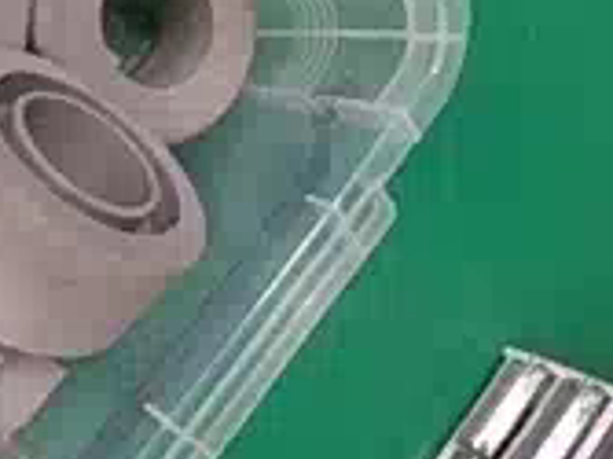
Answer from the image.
front-most of point (269, 100), point (401, 332):
point (269, 100)
which farther point (67, 251) or point (255, 207):
point (255, 207)
Distance (point (269, 100), point (255, 207)):
58 millimetres
point (332, 115) z distance from camera:
317 millimetres
depth at point (111, 251):
228 millimetres
